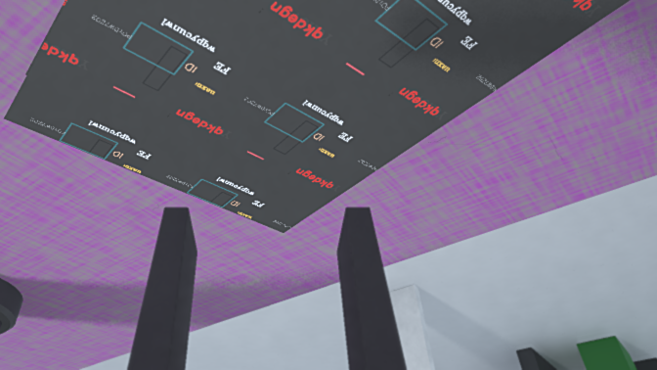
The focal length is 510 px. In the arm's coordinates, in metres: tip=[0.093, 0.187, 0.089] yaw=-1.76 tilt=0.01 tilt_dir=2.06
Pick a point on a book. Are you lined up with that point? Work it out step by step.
Book: at (320, 31)
Spot straight below the gripper: (268, 20)
Gap right in the picture ≈ 0.018 m
Gap up in the picture ≈ -0.004 m
Picture right, in the arm's axes = (cos(yaw), sin(yaw)) = (cos(-1.76), sin(-1.76)) = (-0.188, -0.982)
Picture up, in the arm's axes = (-sin(yaw), cos(yaw)) = (0.982, -0.188)
Move = gap right × picture right + gap up × picture up = 0.018 × (-0.188, -0.982) + (-0.004) × (0.982, -0.188) = (-0.007, -0.017) m
New position = tip + move = (0.093, 0.187) + (-0.007, -0.017) = (0.086, 0.170) m
Distance to move = √((-0.007)² + (-0.017)²) = 0.018 m
Lined up (within 0.02 m)? 0.018 < 0.02, so yes
